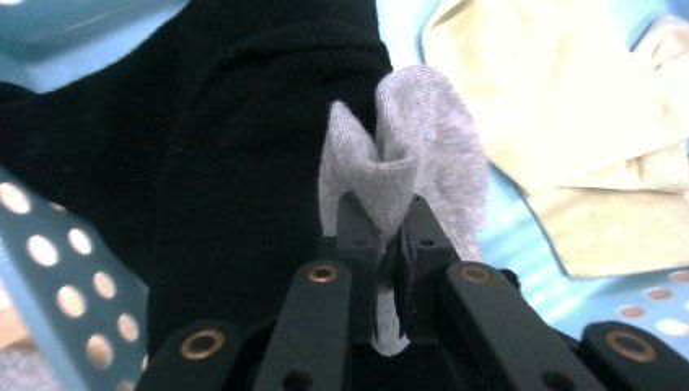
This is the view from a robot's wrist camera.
The vector from the surface at <240, 212> to the black sock located at <227, 163> has a length of 17mm.
Checking the surface at <655, 204> against the perforated basket wall located at <49, 269>, the one with less depth is the perforated basket wall located at <49, 269>.
Along the camera's viewing axis, the black sock located at <227, 163> is 120mm out.
The estimated depth of the surface at <608, 137> from the camera is 151mm.
Between the surface at <531, 46> and the surface at <386, 62>, the one that lies farther from the camera is the surface at <531, 46>.
The surface at <663, 49> sits deeper in the scene than the surface at <240, 212>, by 39mm.
